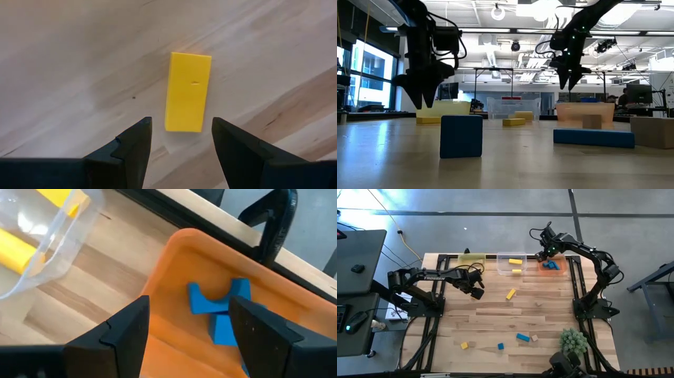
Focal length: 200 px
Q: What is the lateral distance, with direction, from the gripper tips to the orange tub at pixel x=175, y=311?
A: I'd say 0.7cm to the left.
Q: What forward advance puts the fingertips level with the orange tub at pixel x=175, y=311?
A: Still 10.7cm.
